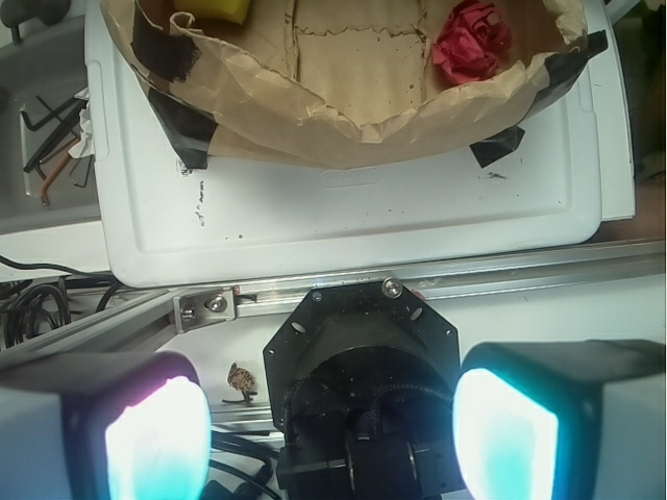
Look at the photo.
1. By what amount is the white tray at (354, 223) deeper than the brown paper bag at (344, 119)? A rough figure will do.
Approx. 0.13 meters
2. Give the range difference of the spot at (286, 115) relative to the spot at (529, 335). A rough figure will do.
Approx. -0.13 meters
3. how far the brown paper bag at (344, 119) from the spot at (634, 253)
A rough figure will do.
Approx. 0.31 meters
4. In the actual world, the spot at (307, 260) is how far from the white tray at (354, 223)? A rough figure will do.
Approx. 0.05 meters
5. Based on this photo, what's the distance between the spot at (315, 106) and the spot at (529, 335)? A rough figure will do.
Approx. 0.26 meters
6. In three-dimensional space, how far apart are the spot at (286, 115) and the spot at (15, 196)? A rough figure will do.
Approx. 0.31 meters
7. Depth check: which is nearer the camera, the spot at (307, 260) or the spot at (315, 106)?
The spot at (315, 106)
